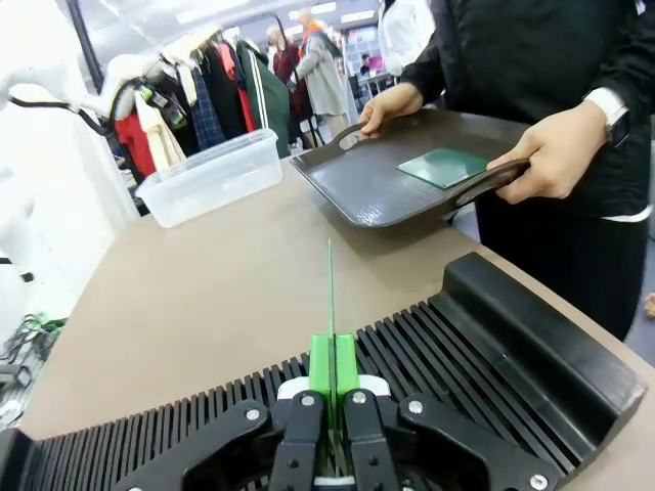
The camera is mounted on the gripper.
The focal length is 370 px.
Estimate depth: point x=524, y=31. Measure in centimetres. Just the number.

34.3

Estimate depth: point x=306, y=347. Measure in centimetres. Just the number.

29.5

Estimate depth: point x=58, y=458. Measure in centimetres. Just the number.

22.4

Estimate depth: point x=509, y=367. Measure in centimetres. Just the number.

20.5

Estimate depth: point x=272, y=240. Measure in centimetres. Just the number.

52.2

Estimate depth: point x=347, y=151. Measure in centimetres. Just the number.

64.4

